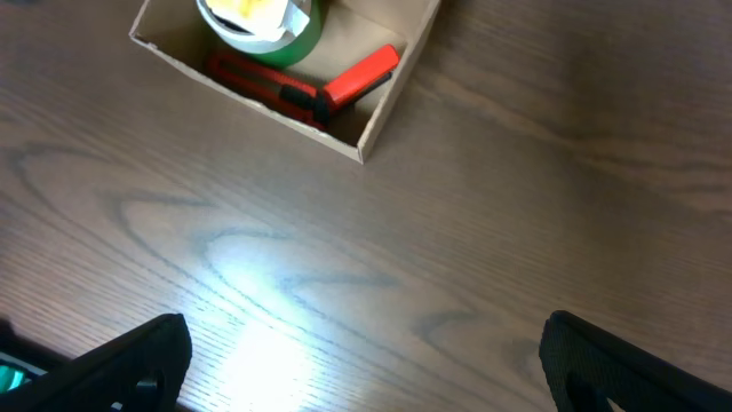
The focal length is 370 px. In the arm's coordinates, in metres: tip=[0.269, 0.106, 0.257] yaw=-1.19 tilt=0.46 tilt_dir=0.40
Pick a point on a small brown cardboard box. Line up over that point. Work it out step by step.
Small brown cardboard box: at (367, 24)
Spot straight below the gripper: (366, 248)
Offset right in the picture ≈ 0.000 m
Offset up in the picture ≈ 0.219 m
Picture right, in the arm's axes = (cos(yaw), sin(yaw)) = (cos(-1.19), sin(-1.19)) = (0.372, -0.928)
Picture up, in the arm's axes = (-sin(yaw), cos(yaw)) = (0.928, 0.372)
Move = offset right · picture right + offset up · picture up = 0.000 · (0.372, -0.928) + 0.219 · (0.928, 0.372) = (0.203, 0.081) m
New position = tip + move = (0.269, 0.106) + (0.203, 0.081) = (0.472, 0.187) m
Length of the move = √(0.203² + 0.081²) = 0.219 m
Lined up already (within 0.02 m)? 0.219 ≥ 0.02, so no
